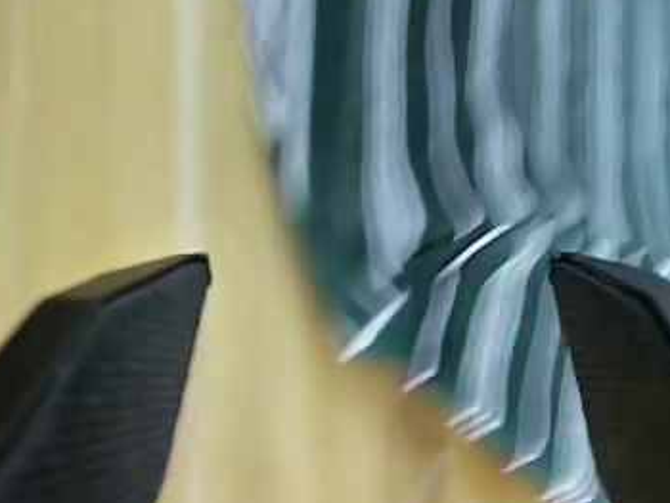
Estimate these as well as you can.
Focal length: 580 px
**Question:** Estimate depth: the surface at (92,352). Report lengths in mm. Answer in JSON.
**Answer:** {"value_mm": 64}

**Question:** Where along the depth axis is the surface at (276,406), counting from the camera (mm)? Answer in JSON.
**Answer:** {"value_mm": 151}

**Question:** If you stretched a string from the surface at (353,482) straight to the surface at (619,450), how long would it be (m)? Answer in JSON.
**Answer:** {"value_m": 0.101}

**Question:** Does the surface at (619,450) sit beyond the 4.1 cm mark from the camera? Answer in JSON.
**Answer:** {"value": true}

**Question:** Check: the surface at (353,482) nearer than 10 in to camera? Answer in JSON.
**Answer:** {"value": true}

